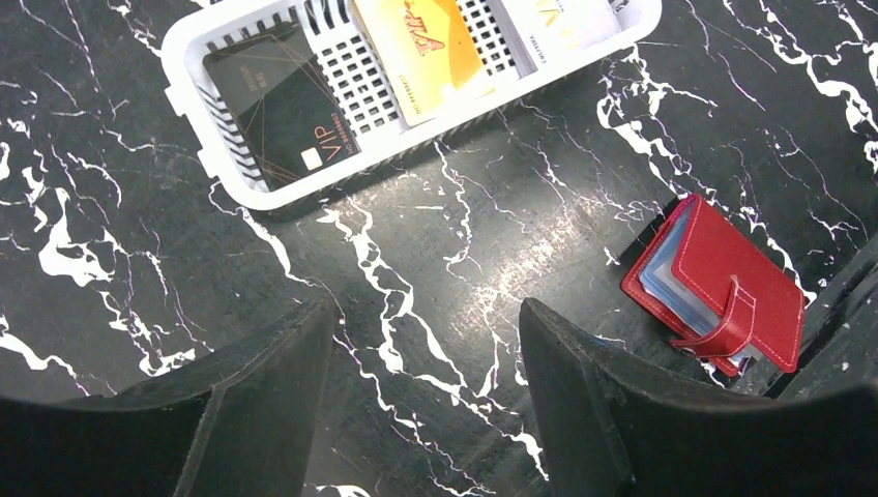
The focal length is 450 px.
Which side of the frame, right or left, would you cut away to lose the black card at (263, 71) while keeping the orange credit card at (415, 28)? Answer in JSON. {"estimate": "left"}
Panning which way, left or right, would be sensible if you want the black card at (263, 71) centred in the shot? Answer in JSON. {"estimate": "left"}
